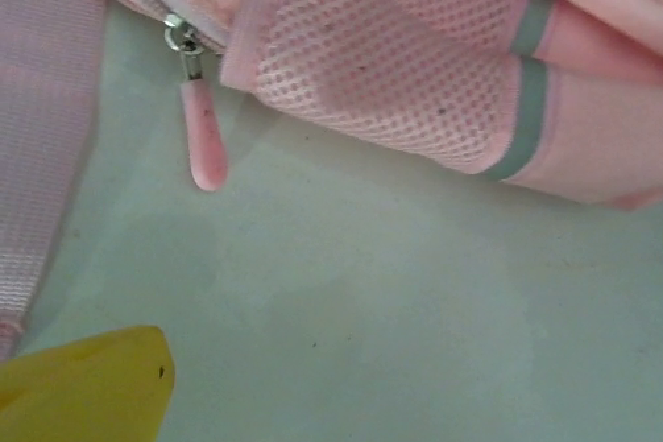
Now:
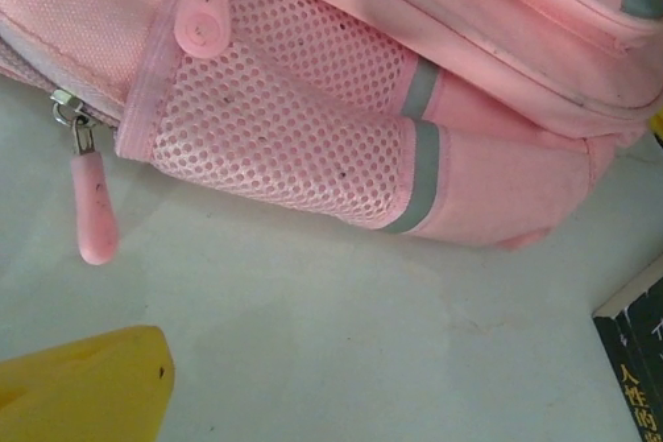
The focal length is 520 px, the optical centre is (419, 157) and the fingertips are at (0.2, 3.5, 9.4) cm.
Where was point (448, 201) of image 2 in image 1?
[554, 147]
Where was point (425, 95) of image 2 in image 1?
[536, 32]
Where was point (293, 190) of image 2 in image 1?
[390, 125]
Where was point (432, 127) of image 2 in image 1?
[540, 65]
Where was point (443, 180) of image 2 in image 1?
[550, 123]
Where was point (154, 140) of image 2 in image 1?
[258, 67]
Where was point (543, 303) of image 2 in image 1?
[637, 247]
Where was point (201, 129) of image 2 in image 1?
[302, 57]
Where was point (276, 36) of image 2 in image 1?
out of view
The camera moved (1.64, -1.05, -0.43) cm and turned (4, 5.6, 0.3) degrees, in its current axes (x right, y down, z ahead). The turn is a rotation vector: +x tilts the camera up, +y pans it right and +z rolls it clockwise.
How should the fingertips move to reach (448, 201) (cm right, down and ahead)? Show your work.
In image 1: (554, 147)
Lens distortion: small
Without the rotation = (554, 147) rotated by (-4, -5.6, -0.3) degrees = (501, 183)
Shift in x = 501 - 448 = 53 px
Pixels from centre = 501 - 419 = 82 px
Depth = (focal length × move right - pixels from centre × move ahead) / shift = (520 × 1.64 - 82 × (-0.43)) / 53 = (852.8 - (-35.26)) / 53 = 888.06 / 53 = 16.8 cm
Right of the camera = (x - centre x) × depth / focal length = (448 - 419) × 16.8 / 520 = 0.9 cm
Down from the camera = (y - centre y) × depth / focal length = (201 - 157) × 16.8 / 520 = 1.4 cm
Offset = (right, down, depth) - fingertips = (0.9, 1.4, 16.8) - (0.2, 3.5, 9.4) = (0.7, -2.1, 7.4) cm
Between the fingers? no
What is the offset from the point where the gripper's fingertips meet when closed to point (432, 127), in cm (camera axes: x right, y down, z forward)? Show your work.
In image 1: (540, 65)
Lens distortion: small
Without the rotation = (540, 65) rotated by (-4, -5.6, -0.3) degrees = (486, 103)
Shift in x = 486 - 432 = 54 px
Pixels from centre = 486 - 419 = 67 px
Depth = (focal length × move right - pixels from centre × move ahead) / shift = (520 × 1.64 - 67 × (-0.43)) / 54 = (852.8 - (-28.81)) / 54 = 881.61 / 54 = 16.3 cm
Right of the camera = (x - centre x) × depth / focal length = (432 - 419) × 16.3 / 520 = 0.4 cm
Down from the camera = (y - centre y) × depth / focal length = (127 - 157) × 16.3 / 520 = -0.9 cm
Offset = (right, down, depth) - fingertips = (0.4, -0.9, 16.3) - (0.2, 3.5, 9.4) = (0.2, -4.4, 6.9) cm
Between the fingers? no
